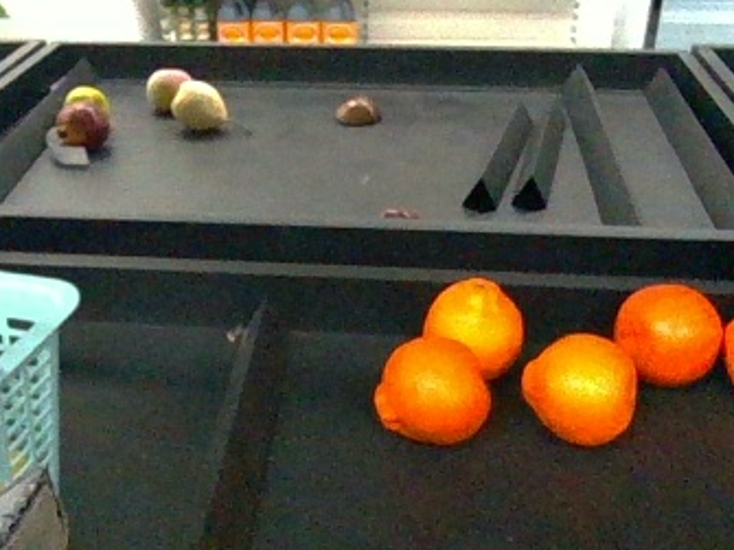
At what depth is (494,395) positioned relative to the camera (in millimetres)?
808

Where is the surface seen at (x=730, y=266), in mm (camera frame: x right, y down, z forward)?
(379, -9, 924)

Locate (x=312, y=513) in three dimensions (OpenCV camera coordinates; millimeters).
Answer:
(-44, 190, 688)

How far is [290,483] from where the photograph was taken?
0.715m

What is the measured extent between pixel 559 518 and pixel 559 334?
0.235 m

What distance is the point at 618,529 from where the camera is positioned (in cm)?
67.2

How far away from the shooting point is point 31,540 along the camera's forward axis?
0.088 m

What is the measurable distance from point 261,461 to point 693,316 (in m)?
0.405

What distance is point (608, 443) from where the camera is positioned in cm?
75.5

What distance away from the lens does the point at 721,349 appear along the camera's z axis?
0.824 m

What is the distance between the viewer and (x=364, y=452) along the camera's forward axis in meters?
0.749

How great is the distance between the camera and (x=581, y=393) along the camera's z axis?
72.5 centimetres

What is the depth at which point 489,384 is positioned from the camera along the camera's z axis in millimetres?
820

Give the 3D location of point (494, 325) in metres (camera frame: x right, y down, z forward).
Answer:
(0.114, 0.046, 0.792)
